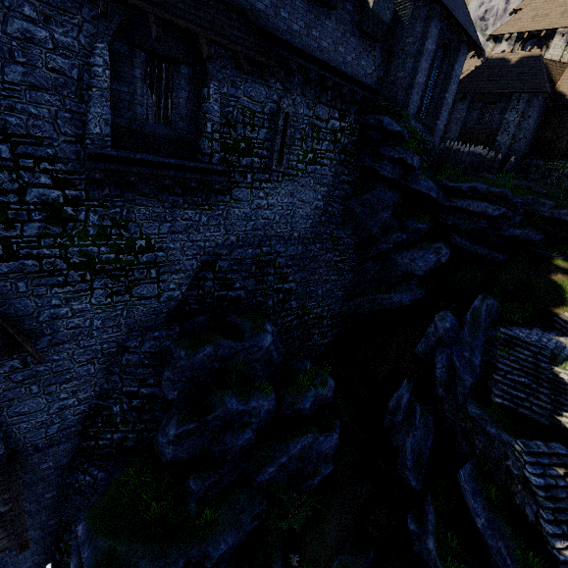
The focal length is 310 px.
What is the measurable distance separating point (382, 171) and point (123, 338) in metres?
13.8

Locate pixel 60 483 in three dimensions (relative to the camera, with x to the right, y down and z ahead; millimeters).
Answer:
(-8208, 7307, 12055)

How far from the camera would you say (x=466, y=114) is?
78.7 ft

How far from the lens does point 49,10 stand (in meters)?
7.10

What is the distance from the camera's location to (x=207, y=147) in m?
10.5

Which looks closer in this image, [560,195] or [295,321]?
[295,321]

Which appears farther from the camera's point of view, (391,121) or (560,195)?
(560,195)

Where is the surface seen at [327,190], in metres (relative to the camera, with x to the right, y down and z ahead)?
(2.14, -4.60, 15.25)

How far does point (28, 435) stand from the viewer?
10701 millimetres

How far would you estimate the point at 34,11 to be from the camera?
6975 mm

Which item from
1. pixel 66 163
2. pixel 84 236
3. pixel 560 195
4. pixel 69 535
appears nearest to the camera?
pixel 66 163

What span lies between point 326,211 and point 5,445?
14.9 meters

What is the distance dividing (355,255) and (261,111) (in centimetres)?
947

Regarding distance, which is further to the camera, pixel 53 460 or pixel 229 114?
pixel 53 460

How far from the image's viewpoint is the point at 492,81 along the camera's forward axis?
2243cm

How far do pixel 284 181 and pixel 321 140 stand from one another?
2.59 metres

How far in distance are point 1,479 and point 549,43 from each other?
137ft

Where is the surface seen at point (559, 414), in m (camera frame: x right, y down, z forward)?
(11.67, 5.50, 12.99)

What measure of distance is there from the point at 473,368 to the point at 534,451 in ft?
12.2

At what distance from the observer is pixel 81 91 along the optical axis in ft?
26.3

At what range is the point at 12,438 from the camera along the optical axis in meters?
10.4

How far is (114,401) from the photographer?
38.9 feet

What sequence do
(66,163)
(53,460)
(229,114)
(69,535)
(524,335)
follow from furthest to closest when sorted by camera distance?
(524,335) → (69,535) → (53,460) → (229,114) → (66,163)
